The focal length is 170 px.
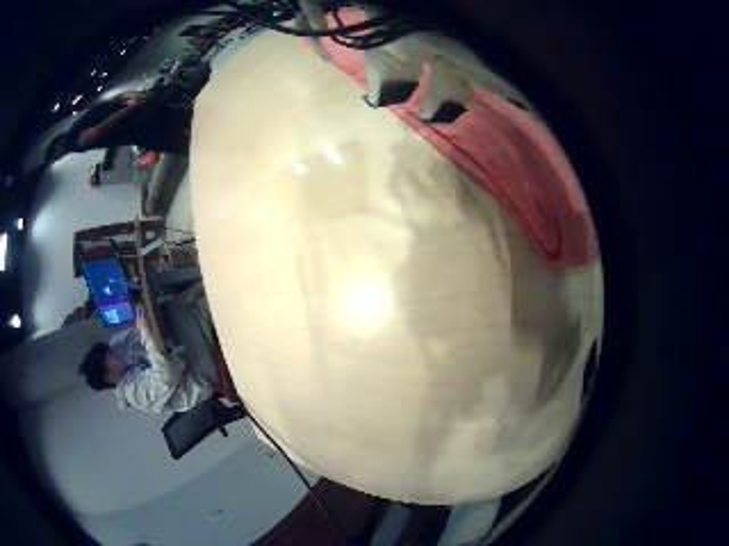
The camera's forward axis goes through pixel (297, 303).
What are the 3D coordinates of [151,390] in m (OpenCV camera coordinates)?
(-0.701, 0.420, 0.593)

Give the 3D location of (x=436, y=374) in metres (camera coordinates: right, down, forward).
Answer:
(0.081, 0.042, 0.077)

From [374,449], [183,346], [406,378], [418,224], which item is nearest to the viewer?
[418,224]

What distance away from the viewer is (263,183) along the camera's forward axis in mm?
121

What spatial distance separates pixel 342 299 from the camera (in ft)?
0.346

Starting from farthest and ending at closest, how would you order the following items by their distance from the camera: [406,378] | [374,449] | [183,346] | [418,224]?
[183,346], [374,449], [406,378], [418,224]

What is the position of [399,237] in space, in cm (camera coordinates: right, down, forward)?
(5.2, -3.3, 7.6)

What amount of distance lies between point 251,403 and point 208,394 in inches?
33.88

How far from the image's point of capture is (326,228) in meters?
0.100

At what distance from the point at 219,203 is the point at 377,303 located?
19.1 cm

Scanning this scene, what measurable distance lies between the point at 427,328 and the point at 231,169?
0.713 feet

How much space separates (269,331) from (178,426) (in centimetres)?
130.5

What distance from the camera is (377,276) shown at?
89 mm

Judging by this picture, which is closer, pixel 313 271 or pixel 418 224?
pixel 418 224

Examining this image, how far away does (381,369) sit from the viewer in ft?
0.325

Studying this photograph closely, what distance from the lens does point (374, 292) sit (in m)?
0.092

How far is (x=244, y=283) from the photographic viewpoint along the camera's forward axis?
0.551 ft

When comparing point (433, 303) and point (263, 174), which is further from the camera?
point (263, 174)

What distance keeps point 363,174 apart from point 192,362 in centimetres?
109.9

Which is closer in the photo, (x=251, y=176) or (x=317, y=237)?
(x=317, y=237)

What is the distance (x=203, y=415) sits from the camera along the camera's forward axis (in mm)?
871

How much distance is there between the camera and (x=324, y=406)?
141 mm

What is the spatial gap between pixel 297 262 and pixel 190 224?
265.6 cm
